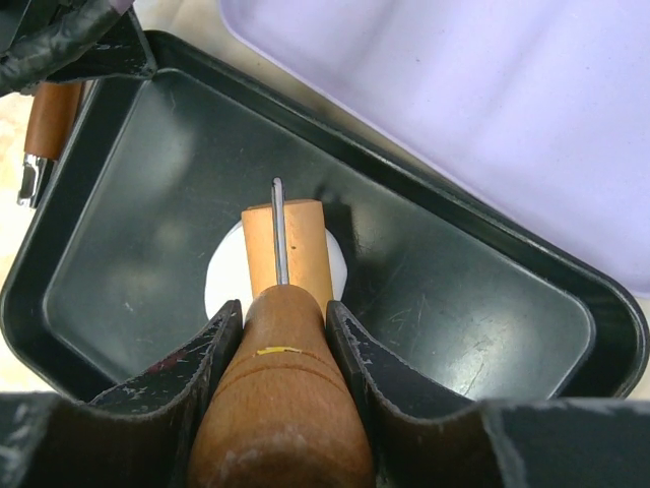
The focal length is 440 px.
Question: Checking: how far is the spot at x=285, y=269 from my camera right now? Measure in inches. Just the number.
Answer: 7.4

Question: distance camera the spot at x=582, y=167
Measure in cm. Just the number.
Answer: 23.7

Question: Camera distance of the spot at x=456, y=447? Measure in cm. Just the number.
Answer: 3.8

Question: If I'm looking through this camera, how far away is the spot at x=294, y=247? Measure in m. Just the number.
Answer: 0.211

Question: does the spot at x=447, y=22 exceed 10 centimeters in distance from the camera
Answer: Yes.

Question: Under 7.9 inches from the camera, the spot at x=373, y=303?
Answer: No.

